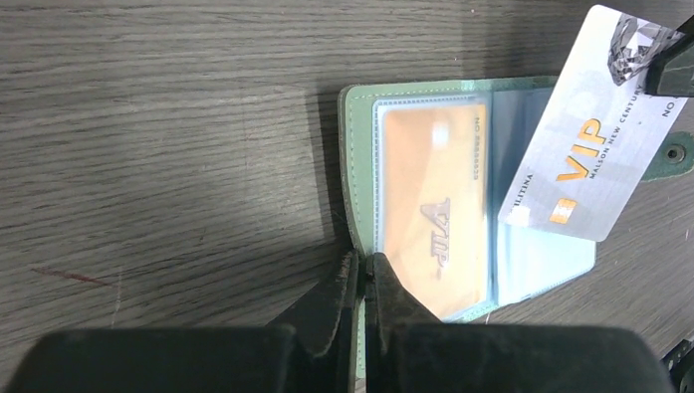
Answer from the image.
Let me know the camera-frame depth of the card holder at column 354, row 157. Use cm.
13.8 centimetres

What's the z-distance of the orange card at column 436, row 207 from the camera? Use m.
0.156 metres

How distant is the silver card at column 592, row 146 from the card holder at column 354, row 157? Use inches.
3.7 inches

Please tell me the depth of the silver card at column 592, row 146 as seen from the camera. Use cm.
16.0 centimetres

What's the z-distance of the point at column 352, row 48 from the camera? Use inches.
5.6 inches

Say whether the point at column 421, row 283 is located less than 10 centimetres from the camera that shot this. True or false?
false

